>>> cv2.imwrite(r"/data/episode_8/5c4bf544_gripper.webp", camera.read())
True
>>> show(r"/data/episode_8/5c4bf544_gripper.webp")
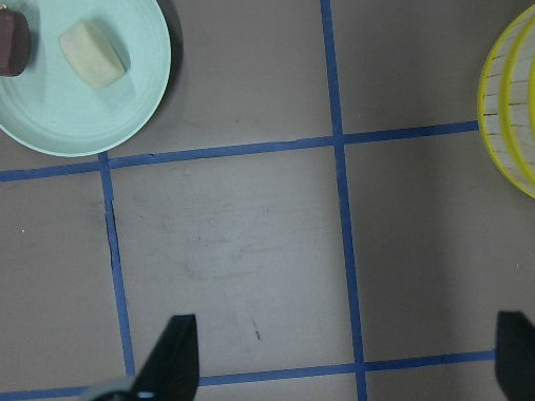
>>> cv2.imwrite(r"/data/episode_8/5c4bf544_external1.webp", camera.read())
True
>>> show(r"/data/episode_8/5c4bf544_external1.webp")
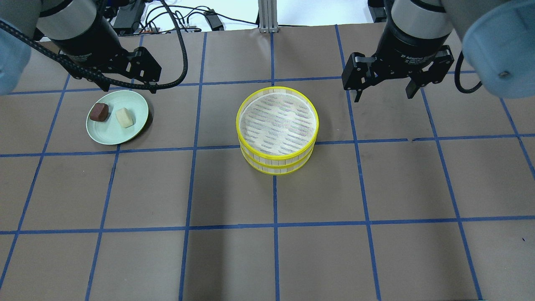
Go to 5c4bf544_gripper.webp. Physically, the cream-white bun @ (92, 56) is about 62 millimetres in length.
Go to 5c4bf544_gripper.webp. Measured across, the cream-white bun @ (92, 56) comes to 41 millimetres.
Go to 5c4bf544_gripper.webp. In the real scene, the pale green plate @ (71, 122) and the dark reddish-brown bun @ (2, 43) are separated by 94 millimetres, point to point.
